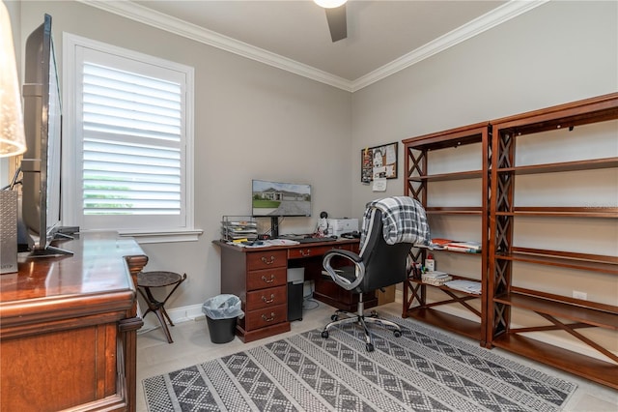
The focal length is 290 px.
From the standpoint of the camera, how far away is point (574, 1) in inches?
85.0

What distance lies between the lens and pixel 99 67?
242cm

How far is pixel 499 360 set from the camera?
6.97 feet

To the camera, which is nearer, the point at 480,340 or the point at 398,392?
the point at 398,392

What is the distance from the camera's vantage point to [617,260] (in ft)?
6.05

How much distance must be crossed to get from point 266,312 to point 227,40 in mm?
2727

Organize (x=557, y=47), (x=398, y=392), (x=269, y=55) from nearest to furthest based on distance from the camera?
1. (x=398, y=392)
2. (x=557, y=47)
3. (x=269, y=55)

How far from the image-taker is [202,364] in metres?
2.05

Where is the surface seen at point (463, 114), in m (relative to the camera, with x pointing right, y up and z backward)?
(1.52, 0.90, -2.85)

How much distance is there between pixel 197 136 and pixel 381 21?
6.81 ft

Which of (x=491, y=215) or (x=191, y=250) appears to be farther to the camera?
(x=191, y=250)

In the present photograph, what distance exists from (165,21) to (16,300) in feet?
9.71

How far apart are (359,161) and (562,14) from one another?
7.60ft

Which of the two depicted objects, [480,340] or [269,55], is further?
[269,55]

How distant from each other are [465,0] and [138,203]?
3.31m

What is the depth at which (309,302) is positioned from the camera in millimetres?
3402

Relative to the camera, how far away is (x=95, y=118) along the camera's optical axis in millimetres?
2406

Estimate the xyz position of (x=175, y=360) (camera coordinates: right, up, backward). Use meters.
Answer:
(-0.97, -1.12, -2.10)

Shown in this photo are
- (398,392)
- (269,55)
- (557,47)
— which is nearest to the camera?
(398,392)

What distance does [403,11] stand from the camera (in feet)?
8.38

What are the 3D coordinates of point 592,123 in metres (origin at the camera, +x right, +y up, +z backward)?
(2.03, 0.59, -2.07)

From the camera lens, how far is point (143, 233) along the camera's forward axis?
2.55m

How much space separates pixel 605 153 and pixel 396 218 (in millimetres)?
1502
